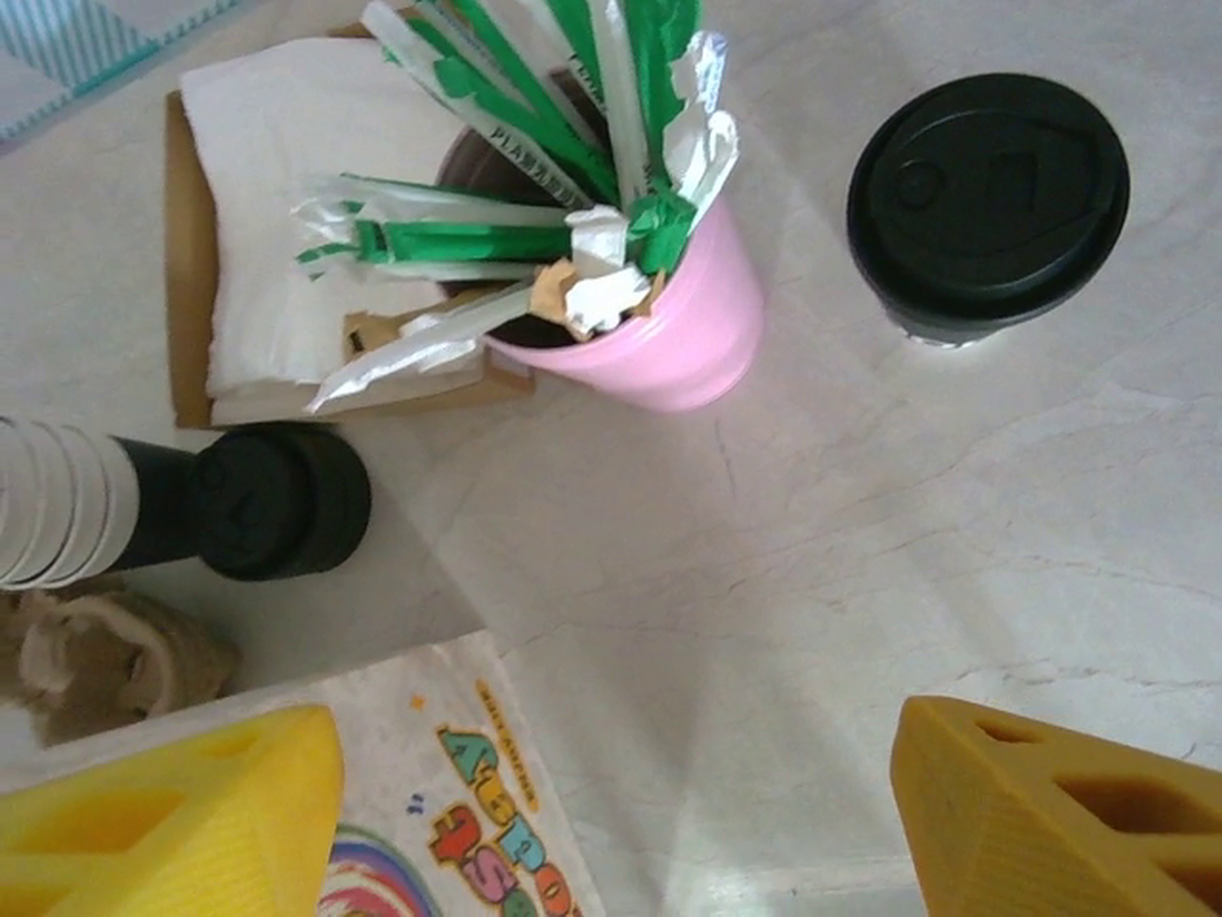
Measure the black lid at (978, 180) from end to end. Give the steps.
Actual size: about 8.4 cm
Edge pixels: (933, 90), (1043, 310)
Apparent size = sqrt((1043 - 933)^2 + (310 - 90)^2) = 246 px
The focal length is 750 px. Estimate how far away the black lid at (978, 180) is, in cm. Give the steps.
Depth = focal length * actual size / apparent size = 750 * 8.4 / 246 = 25.6 cm
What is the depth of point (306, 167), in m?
0.43
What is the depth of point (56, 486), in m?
0.36
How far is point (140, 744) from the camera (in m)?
0.26
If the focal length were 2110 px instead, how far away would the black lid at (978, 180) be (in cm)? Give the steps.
Depth = focal length * actual size / apparent size = 2110 * 8.4 / 246 = 72.0 cm
